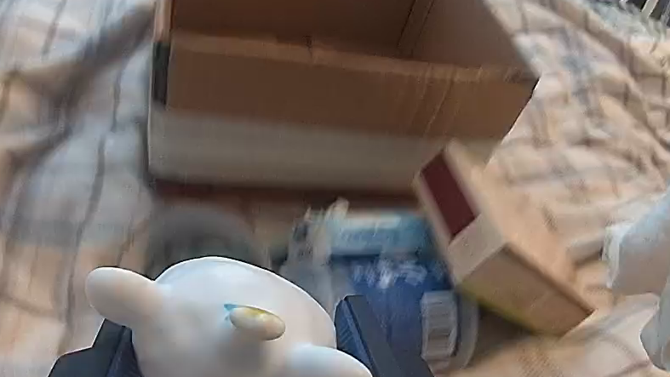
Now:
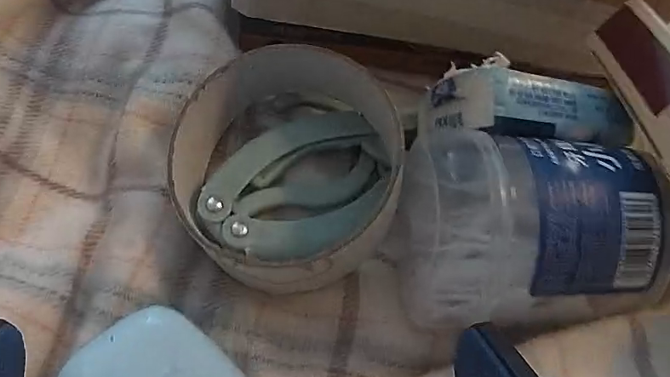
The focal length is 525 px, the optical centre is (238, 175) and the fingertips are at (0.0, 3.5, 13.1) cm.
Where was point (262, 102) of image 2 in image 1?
[176, 240]
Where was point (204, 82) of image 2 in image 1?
[132, 234]
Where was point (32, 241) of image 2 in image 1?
[21, 350]
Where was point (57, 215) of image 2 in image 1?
[36, 331]
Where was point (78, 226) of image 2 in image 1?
[52, 338]
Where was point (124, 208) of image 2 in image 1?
[83, 325]
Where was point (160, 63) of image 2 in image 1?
[98, 215]
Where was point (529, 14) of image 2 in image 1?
[376, 153]
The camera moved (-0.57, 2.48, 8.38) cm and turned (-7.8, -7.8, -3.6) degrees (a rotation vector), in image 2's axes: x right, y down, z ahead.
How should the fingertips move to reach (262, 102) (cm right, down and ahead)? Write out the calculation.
Match in image 1: (176, 240)
Lens distortion: small
Without the rotation = (176, 240) rotated by (7.8, 7.8, 3.6) degrees = (246, 166)
Shift in y = 166 − 102 = 64 px
Pixels from centre = 166 − 175 = -9 px
Depth = (focal length × move down − pixels from centre × move ahead) / shift = (525 × 2.48 − (-9) × 8.38) / 64 = (1302 − (-75.42)) / 64 = 1377.42 / 64 = 21.5 cm
Right of the camera = (x − centre x) × depth / focal length = (262 − 238) × 21.5 / 525 = 1.0 cm
Down from the camera = (y − centre y) × depth / focal length = (102 − 175) × 21.5 / 525 = -3.0 cm
From the fingertips = (right, down, depth) − fingertips = (1.0, -3.0, 21.5) − (0.0, 3.5, 13.1) = (1.0, -6.5, 8.4) cm
Between the fingers? no
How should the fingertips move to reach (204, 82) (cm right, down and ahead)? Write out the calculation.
Match in image 1: (132, 234)
Lens distortion: small
Without the rotation = (132, 234) rotated by (7.8, 7.8, 3.6) degrees = (204, 157)
Shift in y = 157 − 82 = 75 px
Pixels from centre = 157 − 175 = -18 px
Depth = (focal length × move down − pixels from centre × move ahead) / shift = (525 × 2.48 − (-18) × 8.38) / 75 = (1302 − (-150.84)) / 75 = 1452.84 / 75 = 19.4 cm
Right of the camera = (x − centre x) × depth / focal length = (204 − 238) × 19.4 / 525 = -1.3 cm
Down from the camera = (y − centre y) × depth / focal length = (82 − 175) × 19.4 / 525 = -3.4 cm
From the fingertips = (right, down, depth) − fingertips = (-1.3, -3.4, 19.4) − (0.0, 3.5, 13.1) = (-1.3, -6.9, 6.3) cm
Between the fingers? no
